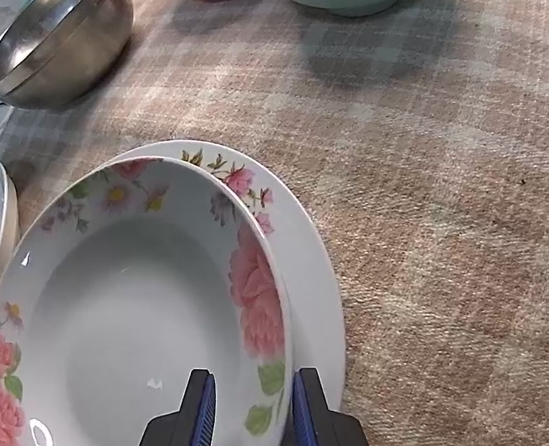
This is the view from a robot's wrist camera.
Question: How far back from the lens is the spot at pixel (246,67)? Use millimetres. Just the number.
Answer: 232

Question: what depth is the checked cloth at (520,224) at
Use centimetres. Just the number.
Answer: 14.0

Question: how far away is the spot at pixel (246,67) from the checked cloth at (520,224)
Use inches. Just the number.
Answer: 6.7

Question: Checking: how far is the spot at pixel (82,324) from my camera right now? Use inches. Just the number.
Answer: 7.5

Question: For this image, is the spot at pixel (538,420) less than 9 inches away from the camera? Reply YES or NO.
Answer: YES

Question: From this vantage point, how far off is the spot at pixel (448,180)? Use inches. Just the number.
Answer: 6.2

